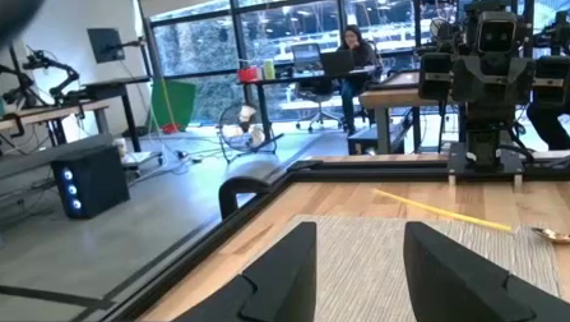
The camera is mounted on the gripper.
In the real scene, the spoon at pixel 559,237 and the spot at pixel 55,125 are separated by 3.9 m, point to point.
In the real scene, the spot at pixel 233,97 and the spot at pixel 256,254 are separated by 5.0 m, point to point.
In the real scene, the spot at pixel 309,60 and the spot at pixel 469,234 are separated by 4.3 m, point to point.
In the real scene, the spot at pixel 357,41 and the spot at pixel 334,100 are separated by 0.7 m, point to point.
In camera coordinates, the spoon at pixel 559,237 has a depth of 0.5 m.
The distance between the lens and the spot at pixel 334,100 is 4.8 m.
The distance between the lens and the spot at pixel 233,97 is 5.4 m.
